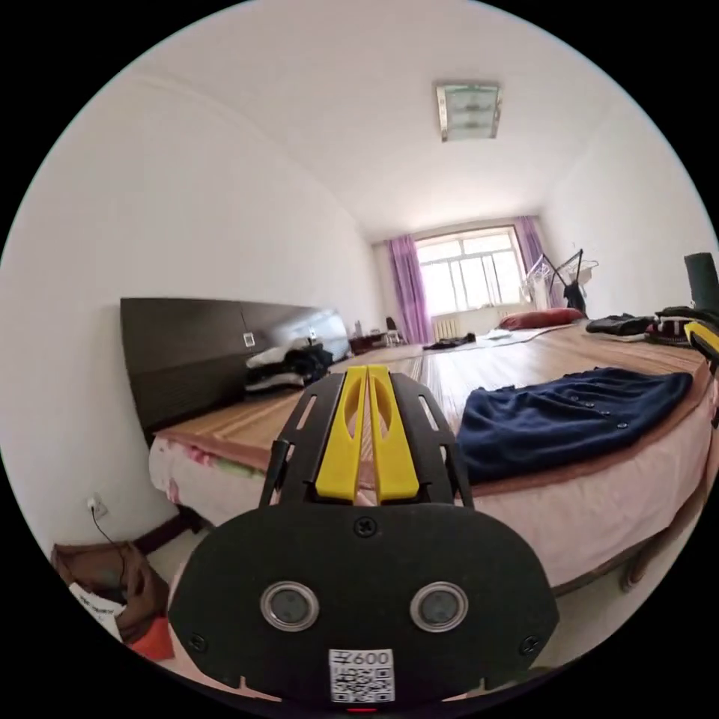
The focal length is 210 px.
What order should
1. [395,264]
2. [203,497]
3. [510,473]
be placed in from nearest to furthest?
[510,473] → [203,497] → [395,264]

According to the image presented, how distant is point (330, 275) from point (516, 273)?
446.1 centimetres

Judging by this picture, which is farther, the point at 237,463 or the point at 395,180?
the point at 395,180

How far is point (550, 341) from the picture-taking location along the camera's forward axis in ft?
3.300

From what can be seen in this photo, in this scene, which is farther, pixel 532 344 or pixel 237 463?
pixel 532 344

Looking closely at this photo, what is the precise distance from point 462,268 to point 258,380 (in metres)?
5.174

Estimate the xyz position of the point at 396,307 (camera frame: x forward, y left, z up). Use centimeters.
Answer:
(514.7, -86.4, 145.3)

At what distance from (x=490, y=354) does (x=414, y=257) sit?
438.6cm

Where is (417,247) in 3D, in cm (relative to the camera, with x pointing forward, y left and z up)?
(476.8, -140.0, 297.0)

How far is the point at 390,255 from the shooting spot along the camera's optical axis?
485.2 centimetres

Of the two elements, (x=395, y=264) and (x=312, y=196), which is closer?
(x=312, y=196)

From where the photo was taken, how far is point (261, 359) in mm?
1263

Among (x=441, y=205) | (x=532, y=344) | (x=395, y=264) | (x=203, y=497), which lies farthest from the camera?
(x=395, y=264)

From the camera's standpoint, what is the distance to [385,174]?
256.1 centimetres

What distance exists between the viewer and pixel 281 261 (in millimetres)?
2003

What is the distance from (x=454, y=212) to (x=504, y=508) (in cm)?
524.1

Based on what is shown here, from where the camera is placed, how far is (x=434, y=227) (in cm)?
431.1

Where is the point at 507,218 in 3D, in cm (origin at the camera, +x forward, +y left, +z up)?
(361.4, -348.0, 351.5)

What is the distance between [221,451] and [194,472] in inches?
4.58

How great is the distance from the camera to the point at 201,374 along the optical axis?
3.685 feet

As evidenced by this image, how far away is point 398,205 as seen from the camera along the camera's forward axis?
11.298 ft

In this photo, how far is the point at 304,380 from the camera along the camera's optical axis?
120.4 centimetres

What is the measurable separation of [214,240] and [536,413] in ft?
6.753
